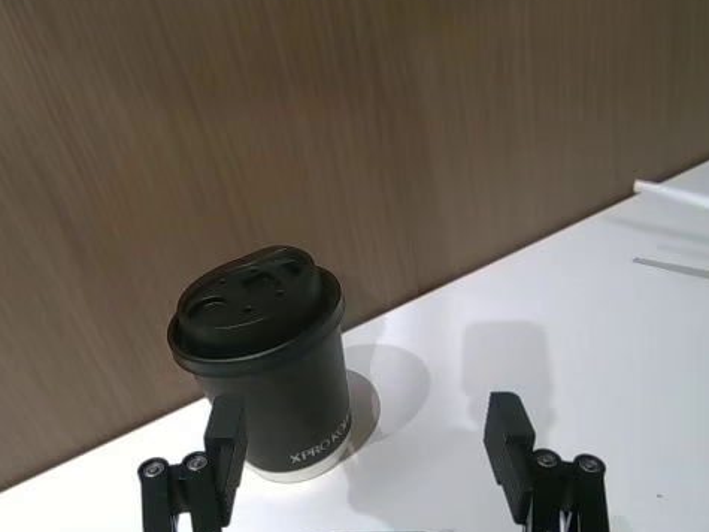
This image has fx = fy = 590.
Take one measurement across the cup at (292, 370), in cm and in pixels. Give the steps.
Actual size ≈ 11.4 cm
Opposite edges: (218, 267), (344, 442)
Apparent size = √((344 - 218)² + (442 - 267)²) = 216 px
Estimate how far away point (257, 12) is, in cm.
32.5
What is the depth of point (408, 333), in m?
0.412
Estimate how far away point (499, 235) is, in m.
0.470
